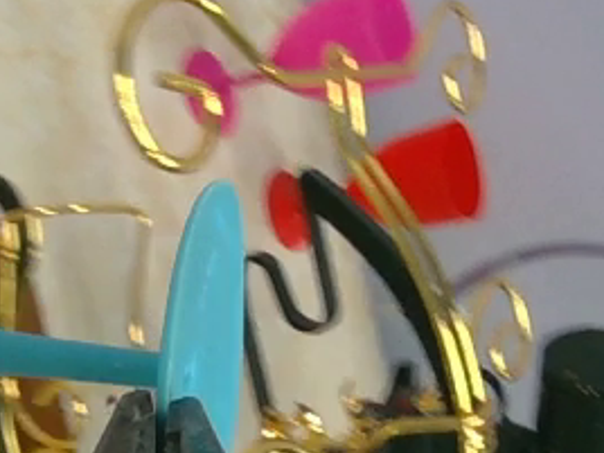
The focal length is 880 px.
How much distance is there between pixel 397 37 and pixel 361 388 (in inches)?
13.65

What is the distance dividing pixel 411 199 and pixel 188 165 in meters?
0.184

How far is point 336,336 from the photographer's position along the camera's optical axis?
2.757 ft

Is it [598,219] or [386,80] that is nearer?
[386,80]

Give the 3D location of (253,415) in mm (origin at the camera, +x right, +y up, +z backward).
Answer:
(-38, -150, -691)

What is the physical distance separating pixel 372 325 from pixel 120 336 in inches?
14.84

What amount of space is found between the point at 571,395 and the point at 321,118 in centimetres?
50.0

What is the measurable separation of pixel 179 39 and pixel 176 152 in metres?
0.101

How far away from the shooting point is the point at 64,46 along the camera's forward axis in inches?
23.58

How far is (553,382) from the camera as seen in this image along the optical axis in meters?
0.460

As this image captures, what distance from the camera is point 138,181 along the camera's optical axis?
0.636 meters

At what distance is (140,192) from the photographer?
2.087ft

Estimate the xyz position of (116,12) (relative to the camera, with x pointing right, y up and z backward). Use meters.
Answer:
(-0.139, 0.159, -0.656)

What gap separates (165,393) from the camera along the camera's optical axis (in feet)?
0.453

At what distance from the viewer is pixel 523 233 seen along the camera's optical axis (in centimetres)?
89.8

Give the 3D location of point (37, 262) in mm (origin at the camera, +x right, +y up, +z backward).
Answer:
(-163, -22, -529)

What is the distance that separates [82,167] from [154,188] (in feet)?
0.245

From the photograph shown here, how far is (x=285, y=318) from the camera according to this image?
734mm

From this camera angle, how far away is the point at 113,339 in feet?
1.902
